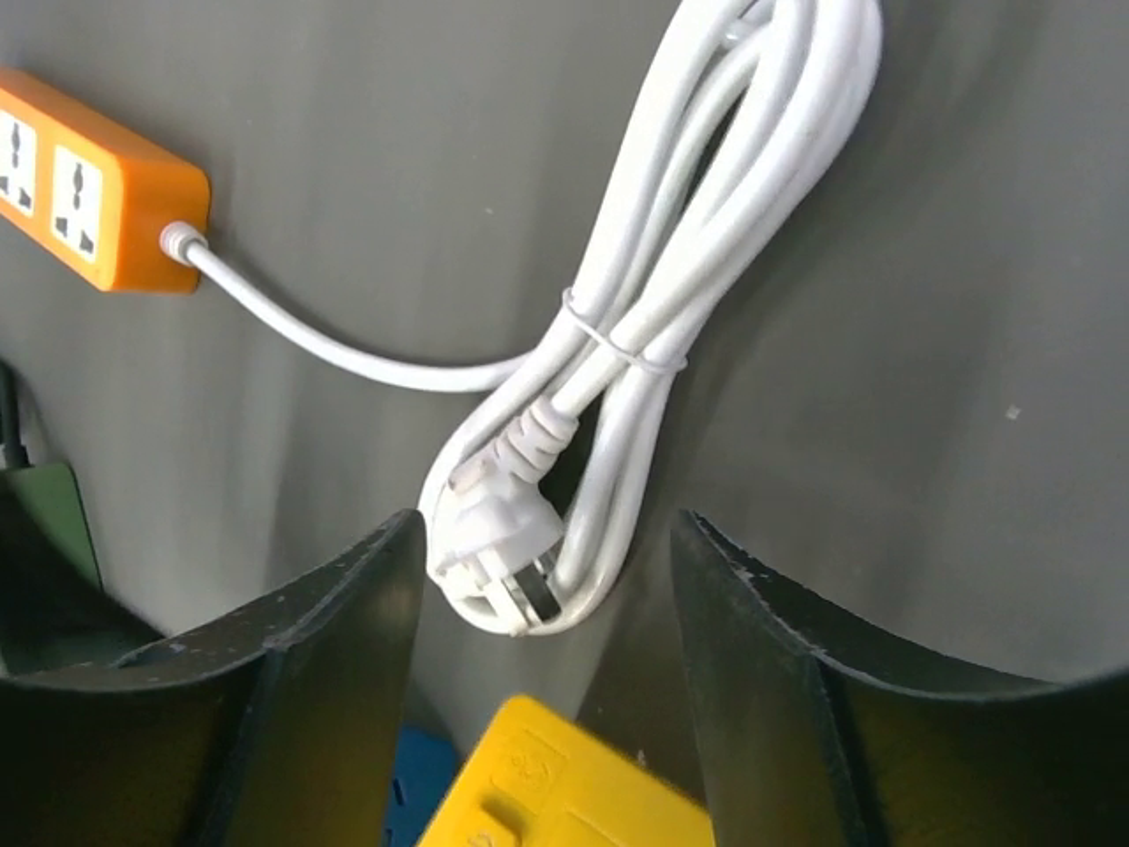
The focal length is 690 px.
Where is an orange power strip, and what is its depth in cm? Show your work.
Pixel: (92, 189)
Edge pixels: (56, 254), (125, 129)
Size in pixels = √((125 − 56)² + (254 − 129)²) = 143 px
Actual size ≈ 5.4 cm
Distance = focal length × actual size ÷ size in pixels = 690 × 5.4 ÷ 143 = 26.1 cm
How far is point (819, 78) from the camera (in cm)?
12.0
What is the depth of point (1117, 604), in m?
0.128
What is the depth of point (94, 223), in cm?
24.3
